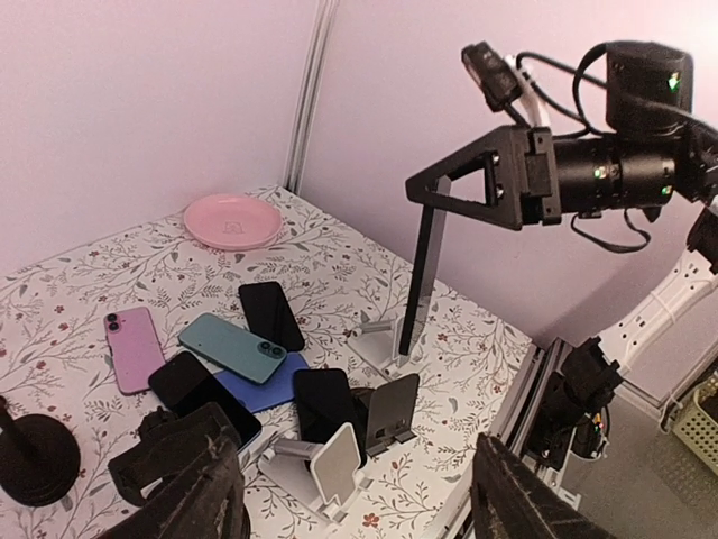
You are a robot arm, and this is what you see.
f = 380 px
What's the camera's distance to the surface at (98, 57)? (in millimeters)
Depth: 440 millimeters.
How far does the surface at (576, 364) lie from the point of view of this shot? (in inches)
It's 18.0 inches away.
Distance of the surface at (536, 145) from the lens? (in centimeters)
About 21.6 centimeters.
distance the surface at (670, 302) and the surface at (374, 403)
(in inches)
Estimated: 16.0 inches.
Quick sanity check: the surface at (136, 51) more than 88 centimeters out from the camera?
no
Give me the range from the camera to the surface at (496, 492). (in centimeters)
That's 7.4 centimeters.
